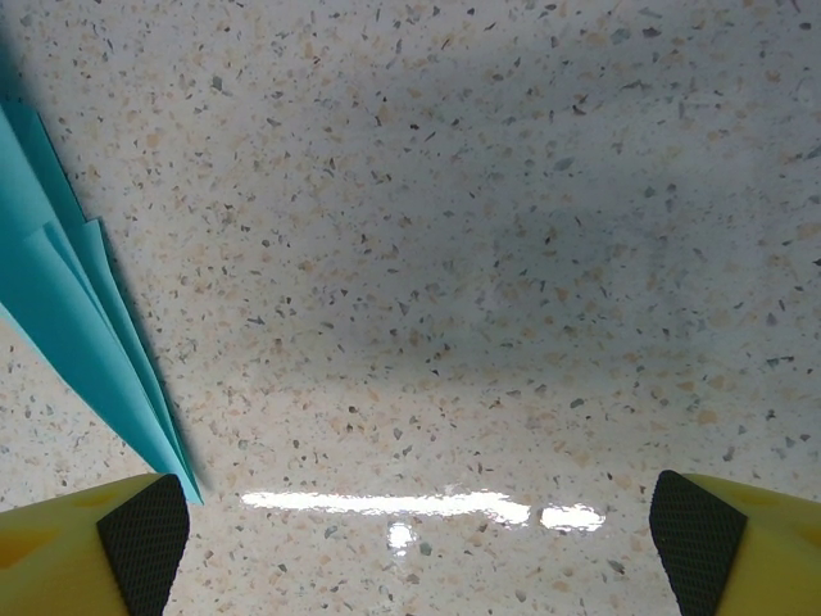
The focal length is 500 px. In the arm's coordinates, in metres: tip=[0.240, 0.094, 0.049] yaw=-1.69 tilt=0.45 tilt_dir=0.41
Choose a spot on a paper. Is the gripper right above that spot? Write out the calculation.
Paper: at (60, 298)
Going straight down, the gripper lands at: (457, 430)
Gap right in the picture ≈ -0.128 m
Gap up in the picture ≈ 0.036 m
Picture right, in the arm's axes = (cos(yaw), sin(yaw)) = (cos(-1.69), sin(-1.69)) = (-0.119, -0.993)
Picture up, in the arm's axes = (-sin(yaw), cos(yaw)) = (0.993, -0.119)
Move = gap right * picture right + gap up * picture up = -0.128 * (-0.119, -0.993) + 0.036 * (0.993, -0.119) = (0.051, 0.123) m
Target = tip + move = (0.240, 0.094) + (0.051, 0.123) = (0.291, 0.217) m
Distance to move = sqrt(0.051^2 + 0.123^2) = 0.133 m
Lined up (within 0.02 m)? 0.133 >= 0.02, so no
